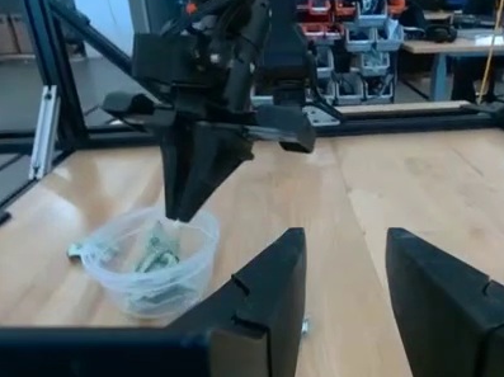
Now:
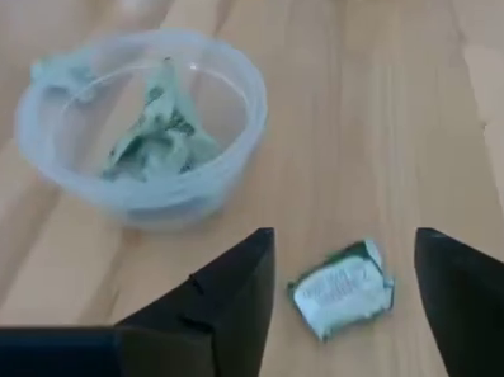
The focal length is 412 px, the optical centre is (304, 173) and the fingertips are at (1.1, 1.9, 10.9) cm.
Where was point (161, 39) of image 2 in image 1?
[154, 212]
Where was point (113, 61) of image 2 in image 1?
[123, 230]
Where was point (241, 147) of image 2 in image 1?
[209, 248]
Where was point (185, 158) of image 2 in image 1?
[176, 263]
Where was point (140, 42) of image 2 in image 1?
[139, 215]
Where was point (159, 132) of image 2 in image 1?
[158, 259]
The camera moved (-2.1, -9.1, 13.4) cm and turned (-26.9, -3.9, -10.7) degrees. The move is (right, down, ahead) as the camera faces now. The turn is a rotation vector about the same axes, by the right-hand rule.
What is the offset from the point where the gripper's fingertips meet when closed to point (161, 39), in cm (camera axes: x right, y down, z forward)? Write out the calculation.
In image 1: (154, 212)
Lens distortion: small
With the camera's turn undone = (154, 212) rotated by (26.9, 3.9, 10.7) degrees = (188, -16)
Shift in y = -16 − 39 = -55 px
Pixels from centre = -16 − 173 = -189 px
Depth = (focal length × move down − pixels from centre × move ahead) / shift = (412 × (-9.1) − (-189) × 13.4) / (-55) = (-3749.2 − (-2532.6)) / (-55) = -1216.6 / (-55) = 22.1 cm
Right of the camera = (x − centre x) × depth / focal length = (161 − 304) × 22.1 / 412 = -7.7 cm
Down from the camera = (y − centre y) × depth / focal length = (39 − 173) × 22.1 / 412 = -7.2 cm
Offset = (right, down, depth) − fingertips = (-7.7, -7.2, 22.1) − (1.1, 1.9, 10.9) = (-8.8, -9.1, 11.2) cm
Between the fingers? no
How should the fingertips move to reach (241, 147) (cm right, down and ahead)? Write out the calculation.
In image 1: (209, 248)
Lens distortion: small
With the camera's turn undone = (209, 248) rotated by (26.9, 3.9, 10.7) degrees = (242, 35)
Shift in y = 35 − 147 = -112 px
Pixels from centre = 35 − 173 = -138 px
Depth = (focal length × move down − pixels from centre × move ahead) / shift = (412 × (-9.1) − (-138) × 13.4) / (-112) = (-3749.2 − (-1849.2)) / (-112) = -1900 / (-112) = 17.0 cm
Right of the camera = (x − centre x) × depth / focal length = (241 − 304) × 17.0 / 412 = -2.6 cm
Down from the camera = (y − centre y) × depth / focal length = (147 − 173) × 17.0 / 412 = -1.1 cm
Offset = (right, down, depth) − fingertips = (-2.6, -1.1, 17.0) − (1.1, 1.9, 10.9) = (-3.7, -3.0, 6.1) cm
Between the fingers? no
